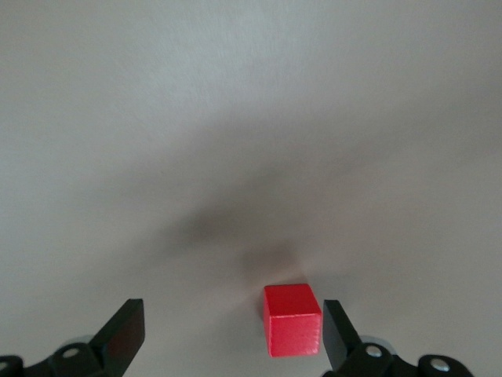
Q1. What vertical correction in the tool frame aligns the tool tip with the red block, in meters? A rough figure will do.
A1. down 0.07 m

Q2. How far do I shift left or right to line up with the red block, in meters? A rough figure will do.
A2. right 0.05 m

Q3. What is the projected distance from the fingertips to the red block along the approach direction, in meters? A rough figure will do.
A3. 0.11 m

